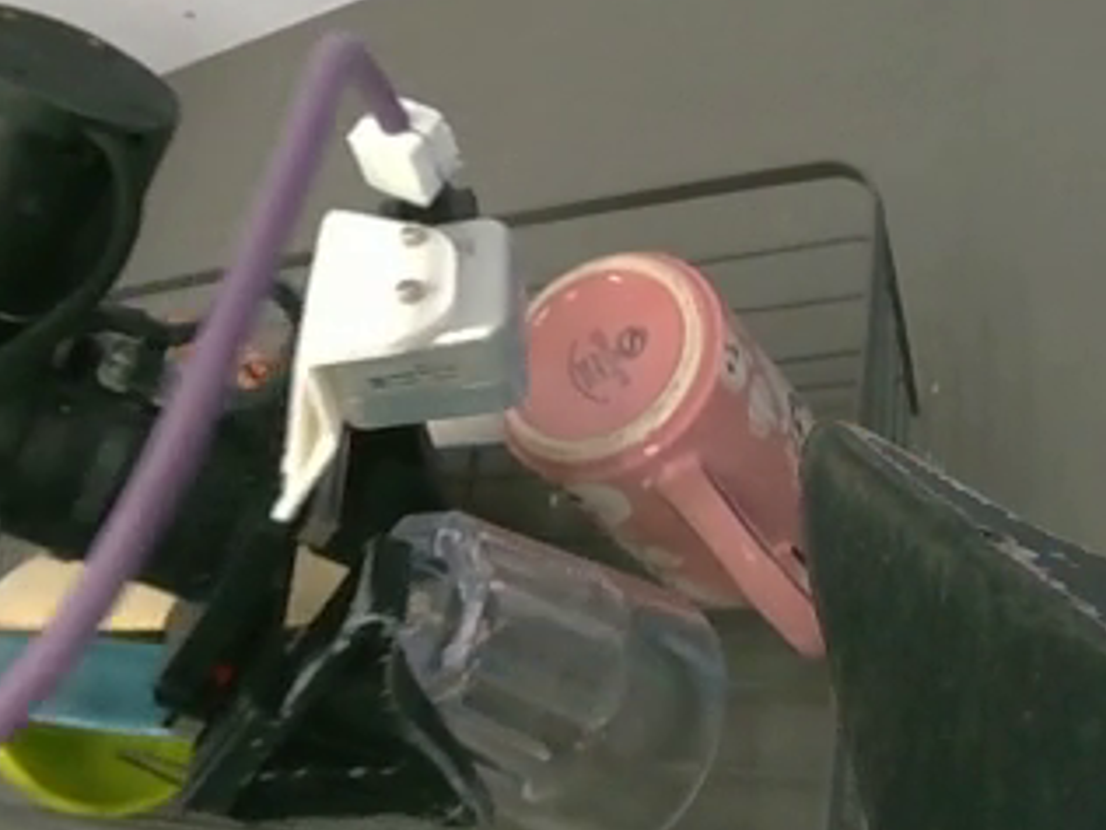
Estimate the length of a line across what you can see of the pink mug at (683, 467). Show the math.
Actual size ≈ 8.0 cm
Edges: (620, 544), (772, 361)
Apparent size = √((772 - 620)² + (544 - 361)²) = 238 px
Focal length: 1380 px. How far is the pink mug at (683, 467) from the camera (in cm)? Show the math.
Distance = focal length · actual size / apparent size = 1380 · 8.0 / 238 = 46.4 cm
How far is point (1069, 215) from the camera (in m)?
0.550
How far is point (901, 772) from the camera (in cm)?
12.0
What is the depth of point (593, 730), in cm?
37.5
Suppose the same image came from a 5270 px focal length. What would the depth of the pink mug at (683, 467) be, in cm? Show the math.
Distance = focal length · actual size / apparent size = 5270 · 8.0 / 238 = 177.1 cm
